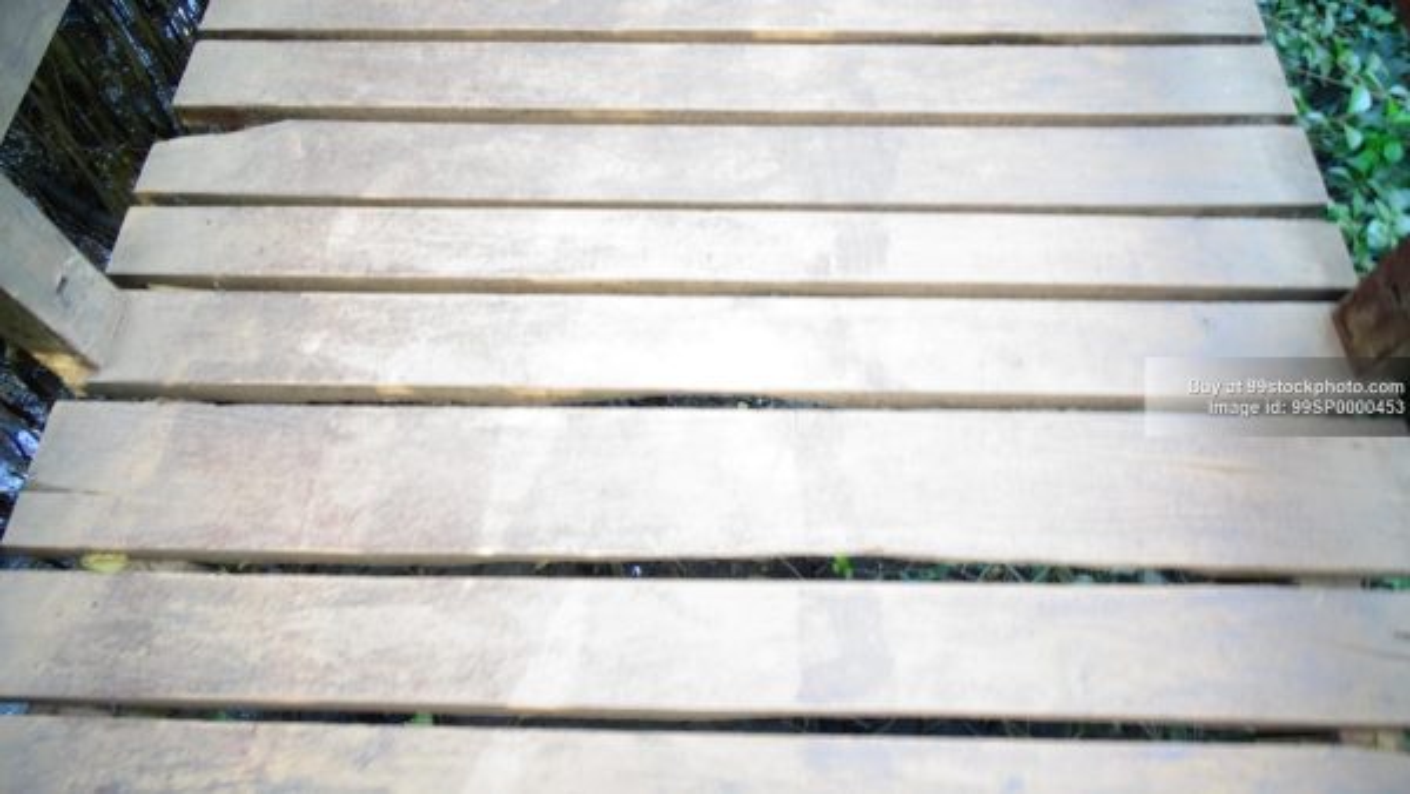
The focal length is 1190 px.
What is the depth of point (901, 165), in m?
1.237
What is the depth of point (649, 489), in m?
1.079
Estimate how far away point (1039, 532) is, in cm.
105.2
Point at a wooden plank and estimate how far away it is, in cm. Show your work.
Location: (682, 348)
Edge pixels: (118, 348), (1331, 348)
Size in the image = 1331 - 118 = 1213 px
Physical size ≈ 117.0 cm
Depth = focal length * physical size / size in the image = 1190 * 117.0 / 1213 = 114.8 cm
